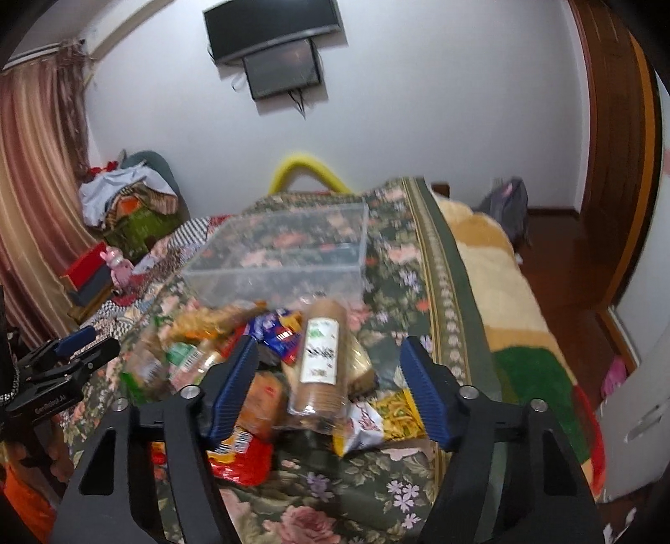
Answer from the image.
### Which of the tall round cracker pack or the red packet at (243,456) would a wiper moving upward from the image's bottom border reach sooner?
the red packet

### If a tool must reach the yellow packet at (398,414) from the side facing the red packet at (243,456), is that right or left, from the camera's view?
left

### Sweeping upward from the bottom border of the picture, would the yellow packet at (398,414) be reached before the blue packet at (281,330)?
yes

